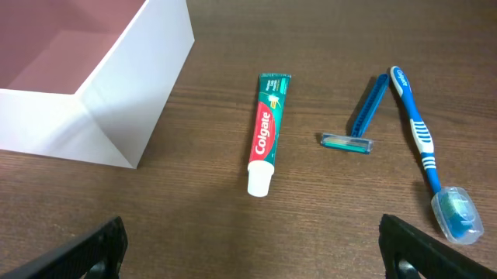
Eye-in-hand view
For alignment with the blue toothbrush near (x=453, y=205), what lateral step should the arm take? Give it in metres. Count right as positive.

+0.145

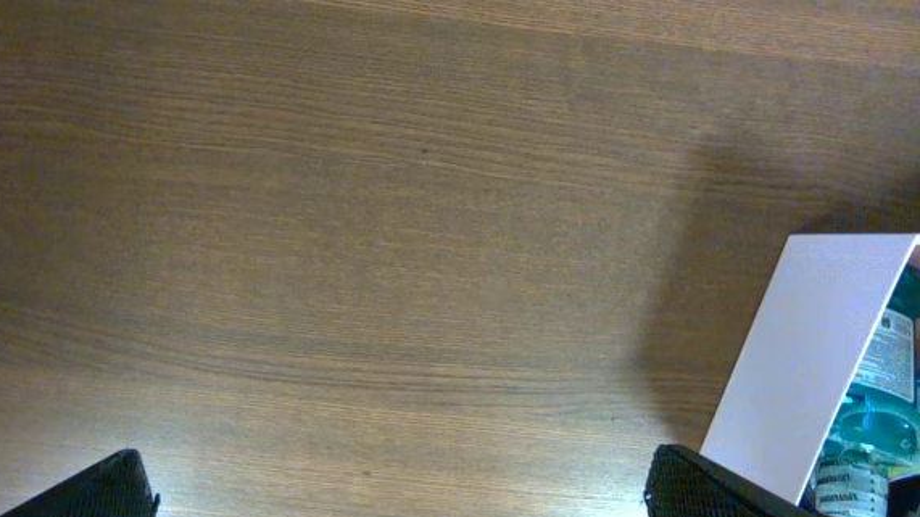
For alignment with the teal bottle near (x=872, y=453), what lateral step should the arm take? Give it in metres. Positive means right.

+0.279

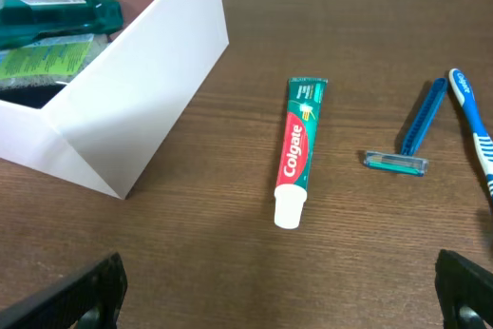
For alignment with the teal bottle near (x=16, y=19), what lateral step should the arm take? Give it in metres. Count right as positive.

-0.196

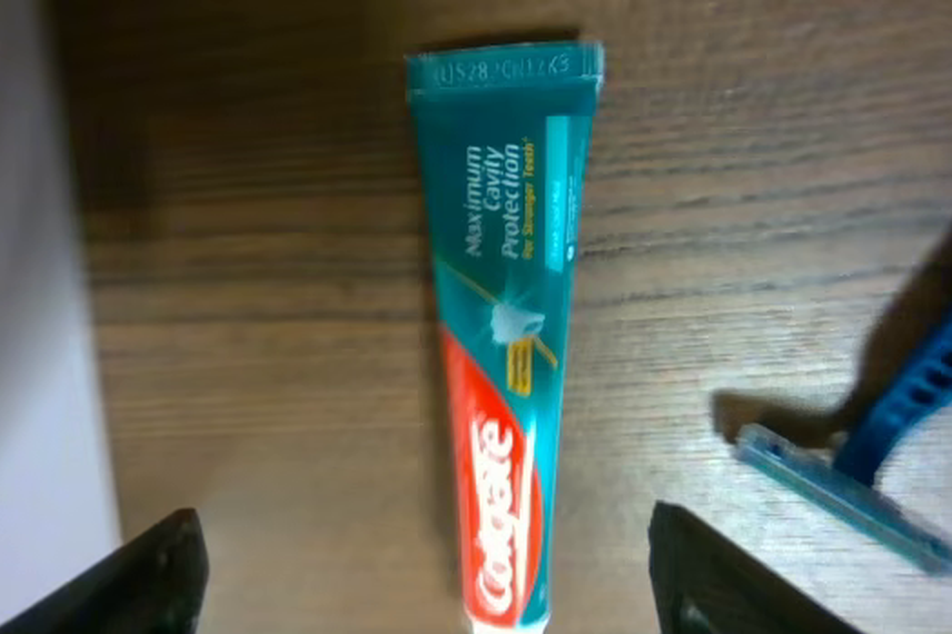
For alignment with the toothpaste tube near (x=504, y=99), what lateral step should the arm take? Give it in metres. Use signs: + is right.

+0.016

